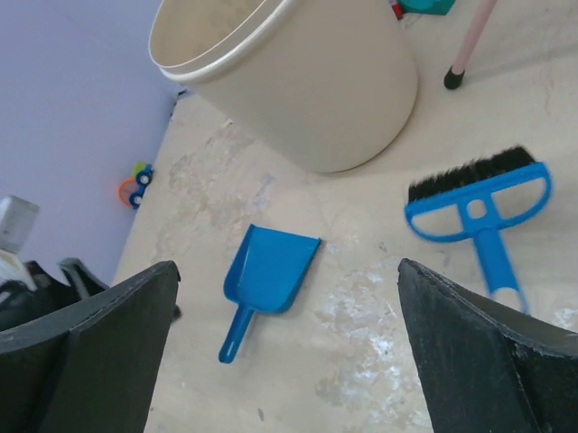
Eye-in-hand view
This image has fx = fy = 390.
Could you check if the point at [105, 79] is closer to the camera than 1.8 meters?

Yes

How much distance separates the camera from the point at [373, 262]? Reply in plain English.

Around 0.437 meters.

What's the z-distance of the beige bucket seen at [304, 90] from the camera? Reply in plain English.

About 0.371 meters from the camera.

